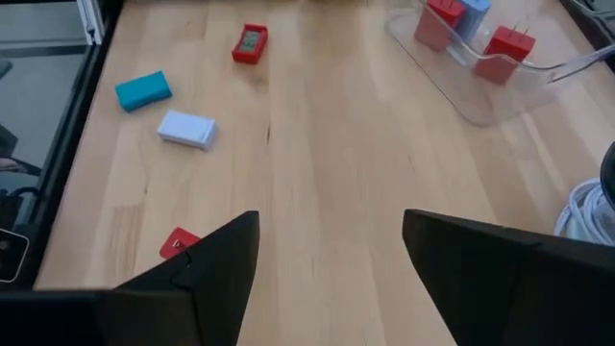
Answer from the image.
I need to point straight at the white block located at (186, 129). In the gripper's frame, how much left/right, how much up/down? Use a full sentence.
In the tool frame, pointing the fingers straight at the white block located at (186, 129) calls for a shift of 6.0 inches to the left and 1.0 inches down.

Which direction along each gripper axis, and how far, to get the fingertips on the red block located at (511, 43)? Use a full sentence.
I can touch the red block located at (511, 43) with my fingertips by moving 9.3 inches to the right, 2.8 inches up and 12.3 inches forward.

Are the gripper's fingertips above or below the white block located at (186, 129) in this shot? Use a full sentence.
In the shot, the gripper's fingertips are below the white block located at (186, 129).

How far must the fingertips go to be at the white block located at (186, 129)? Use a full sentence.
Distance from the claw tips to the white block located at (186, 129) is estimated at 12.1 inches.

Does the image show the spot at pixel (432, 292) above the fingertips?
No.

